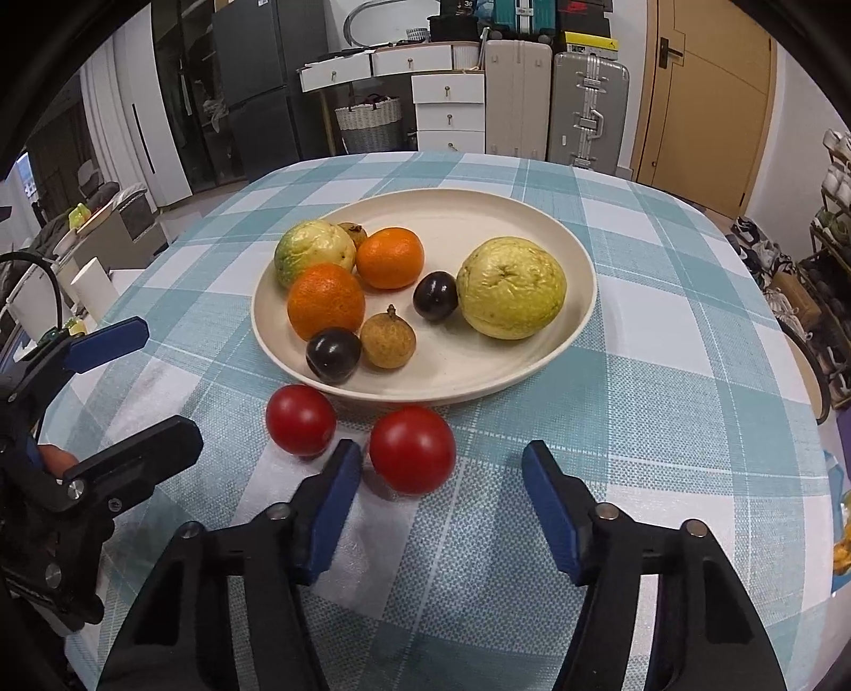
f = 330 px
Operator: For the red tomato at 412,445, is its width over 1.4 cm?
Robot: Yes.
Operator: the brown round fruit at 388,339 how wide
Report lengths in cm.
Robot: 2.3
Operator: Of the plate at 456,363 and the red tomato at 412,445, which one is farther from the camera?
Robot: plate
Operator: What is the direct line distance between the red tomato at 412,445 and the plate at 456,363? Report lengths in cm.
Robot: 6.0
